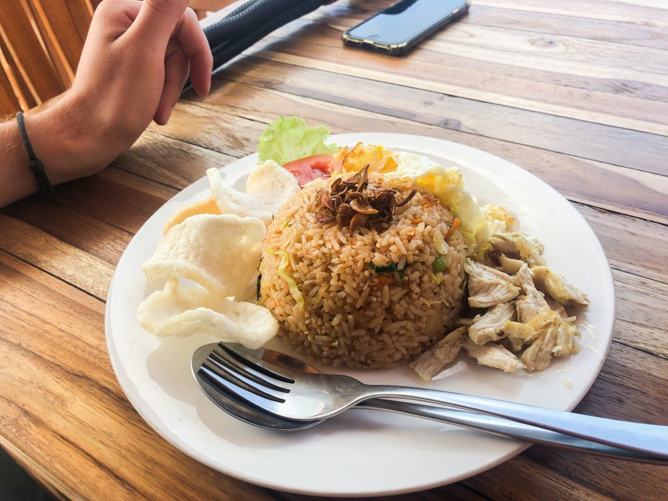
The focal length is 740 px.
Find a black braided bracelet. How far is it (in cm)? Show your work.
Location: (34, 160)
Opposite edges: (16, 113), (49, 196)
Size in pixels = sqrt((49 - 16)^2 + (196 - 113)^2) = 89 px
Physical size: about 6.1 cm
Distance = focal length * physical size / size in pixels = 740 * 6.1 / 89 = 50.7 cm
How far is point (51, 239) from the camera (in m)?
0.483
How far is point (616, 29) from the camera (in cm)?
65.5
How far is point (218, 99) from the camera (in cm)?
62.8
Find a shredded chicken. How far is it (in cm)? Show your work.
Location: (511, 310)
Opposite edges: (430, 379), (547, 267)
Size in pixels = sqrt((547 - 430)^2 + (379 - 267)^2) = 162 px
Physical size: about 7.9 cm
Distance = focal length * physical size / size in pixels = 740 * 7.9 / 162 = 36.1 cm
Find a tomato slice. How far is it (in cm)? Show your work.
Location: (311, 167)
Opposite edges: (288, 171), (335, 163)
Size in pixels = sqrt((335 - 288)^2 + (171 - 163)^2) = 48 px
Physical size: about 3.2 cm
Distance = focal length * physical size / size in pixels = 740 * 3.2 / 48 = 49.3 cm
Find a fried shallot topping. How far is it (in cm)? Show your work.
Location: (358, 202)
Opposite edges: (318, 206), (414, 194)
Size in pixels = sqrt((414 - 318)^2 + (206 - 194)^2) = 97 px
Physical size: about 5.0 cm
Distance = focal length * physical size / size in pixels = 740 * 5.0 / 97 = 38.1 cm
